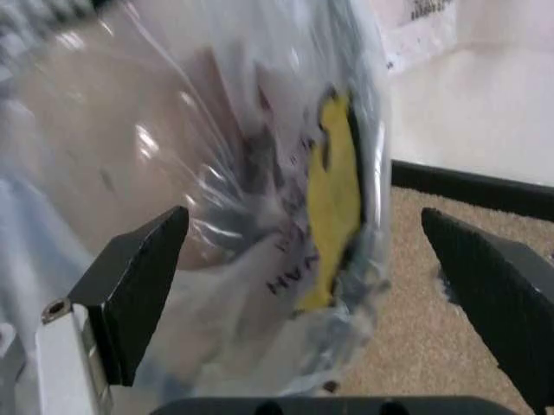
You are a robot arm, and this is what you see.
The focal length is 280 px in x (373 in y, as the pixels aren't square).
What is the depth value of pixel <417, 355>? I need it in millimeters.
Roughly 414 millimeters from the viewpoint.
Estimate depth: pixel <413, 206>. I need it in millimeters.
545 millimeters from the camera.
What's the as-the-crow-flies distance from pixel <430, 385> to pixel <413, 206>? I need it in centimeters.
I get 25.1 centimeters.
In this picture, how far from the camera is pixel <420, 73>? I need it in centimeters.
Roughly 43.4 centimeters from the viewpoint.
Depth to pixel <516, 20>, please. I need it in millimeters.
It's roughly 327 millimeters from the lens.
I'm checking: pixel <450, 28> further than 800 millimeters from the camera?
no
